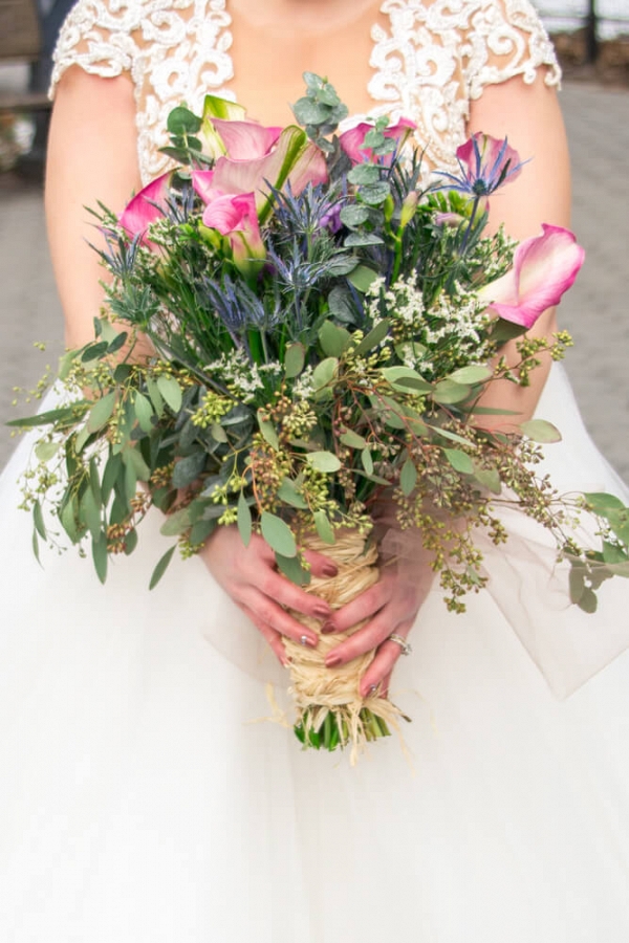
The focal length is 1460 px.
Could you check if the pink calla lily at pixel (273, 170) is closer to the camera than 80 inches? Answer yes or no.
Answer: Yes.
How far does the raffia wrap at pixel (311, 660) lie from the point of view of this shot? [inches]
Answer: 46.0
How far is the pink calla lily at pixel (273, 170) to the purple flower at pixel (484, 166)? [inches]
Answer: 6.9
